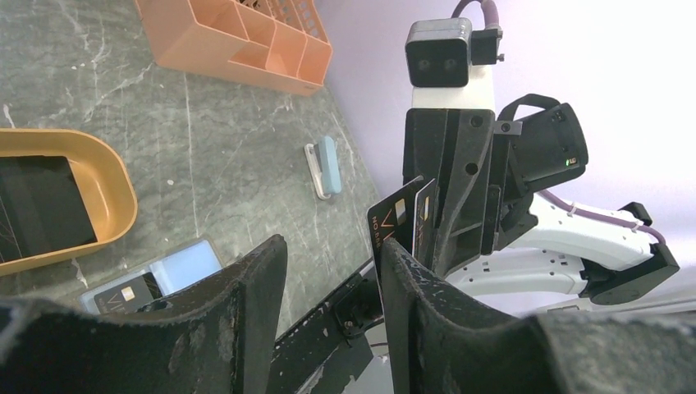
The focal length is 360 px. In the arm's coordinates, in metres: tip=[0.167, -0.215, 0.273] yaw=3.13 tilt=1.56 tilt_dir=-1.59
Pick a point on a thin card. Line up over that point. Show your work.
Thin card: at (390, 213)
Where the gripper would land: (71, 345)
Offset right in the image ≈ 0.015 m
Offset up in the image ≈ 0.014 m
Image right, in the arm's axes = (cos(yaw), sin(yaw)) = (cos(3.13), sin(3.13)) = (-1.000, 0.012)
Image up, in the arm's axes = (-sin(yaw), cos(yaw)) = (-0.012, -1.000)
Move = offset right · image right + offset up · image up = 0.015 · (-1.000, 0.012) + 0.014 · (-0.012, -1.000) = (-0.015, -0.014) m
Goal = tip + move = (0.167, -0.215) + (-0.015, -0.014) = (0.152, -0.229) m
Length of the move = √((-0.015)² + (-0.014)²) = 0.021 m
Lined up before moving (within 0.02 m)? 0.021 ≥ 0.02, so no
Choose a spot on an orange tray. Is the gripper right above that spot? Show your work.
Orange tray: at (244, 41)
Where the gripper would land: (71, 345)
Offset right in the image ≈ 0.004 m
Offset up in the image ≈ 0.368 m
Image right, in the arm's axes = (cos(yaw), sin(yaw)) = (cos(3.13), sin(3.13)) = (-1.000, 0.012)
Image up, in the arm's axes = (-sin(yaw), cos(yaw)) = (-0.012, -1.000)
Move = offset right · image right + offset up · image up = 0.004 · (-1.000, 0.012) + 0.368 · (-0.012, -1.000) = (-0.008, -0.368) m
Goal = tip + move = (0.167, -0.215) + (-0.008, -0.368) = (0.159, -0.583) m
Length of the move = √((-0.008)² + (-0.368)²) = 0.368 m
Lined up (within 0.02 m)? 0.368 ≥ 0.02, so no
